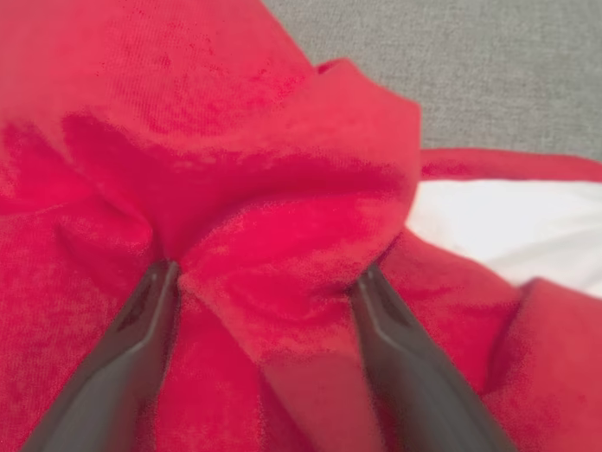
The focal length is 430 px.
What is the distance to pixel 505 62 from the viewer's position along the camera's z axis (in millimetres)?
187

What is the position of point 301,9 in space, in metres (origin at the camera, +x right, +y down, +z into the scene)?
(0.000, -0.115, 0.223)

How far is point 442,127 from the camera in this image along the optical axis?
17.3cm

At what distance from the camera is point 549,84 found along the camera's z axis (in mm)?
179

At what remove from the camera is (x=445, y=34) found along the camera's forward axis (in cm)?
20.2

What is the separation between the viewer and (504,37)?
0.196 metres

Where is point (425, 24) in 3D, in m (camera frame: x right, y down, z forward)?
(0.060, -0.097, 0.207)

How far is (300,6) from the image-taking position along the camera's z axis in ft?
0.739

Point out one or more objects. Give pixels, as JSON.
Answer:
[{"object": "garment", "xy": [202, 82]}]

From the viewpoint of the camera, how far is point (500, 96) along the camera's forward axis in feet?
0.584

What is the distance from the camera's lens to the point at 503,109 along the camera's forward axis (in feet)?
0.572
